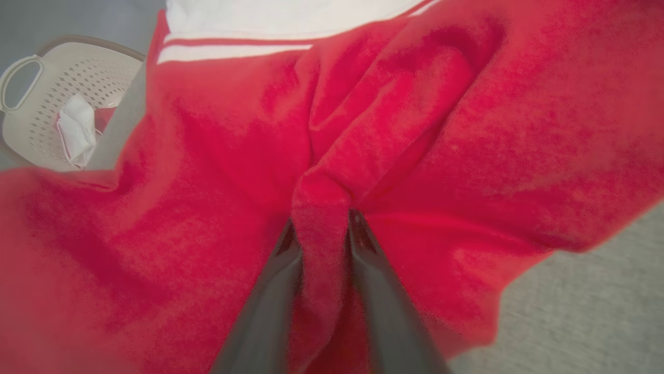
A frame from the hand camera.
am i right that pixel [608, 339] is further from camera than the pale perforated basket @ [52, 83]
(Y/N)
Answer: N.
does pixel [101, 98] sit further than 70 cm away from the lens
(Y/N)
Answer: N.
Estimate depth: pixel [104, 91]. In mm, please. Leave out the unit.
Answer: 456
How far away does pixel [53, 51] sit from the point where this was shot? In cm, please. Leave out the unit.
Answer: 40.7
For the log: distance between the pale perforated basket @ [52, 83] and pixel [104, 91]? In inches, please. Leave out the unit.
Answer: 3.4
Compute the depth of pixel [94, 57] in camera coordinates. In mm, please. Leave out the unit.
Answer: 418
